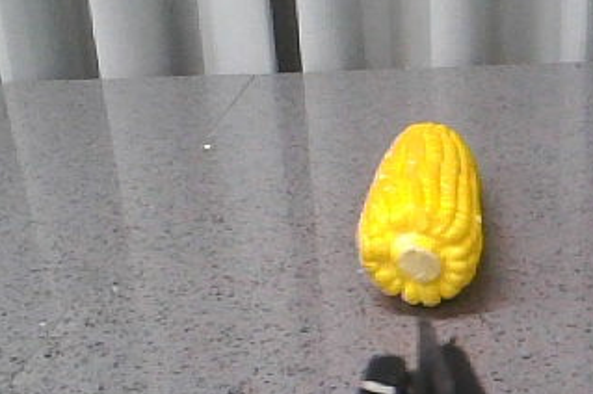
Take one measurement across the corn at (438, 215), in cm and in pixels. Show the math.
True size ≈ 4.9 cm
Endpoints: (361, 215), (482, 215)
Apparent size = 482 - 361 = 121 px
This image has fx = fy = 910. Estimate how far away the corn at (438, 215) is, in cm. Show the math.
Distance from the camera = focal length * true size / apparent size = 910 * 4.9 / 121 = 36.9 cm
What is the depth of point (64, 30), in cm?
80.3
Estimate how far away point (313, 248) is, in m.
0.43
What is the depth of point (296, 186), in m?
0.51
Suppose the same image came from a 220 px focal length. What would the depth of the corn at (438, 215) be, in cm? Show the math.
Distance from the camera = focal length * true size / apparent size = 220 * 4.9 / 121 = 8.9 cm
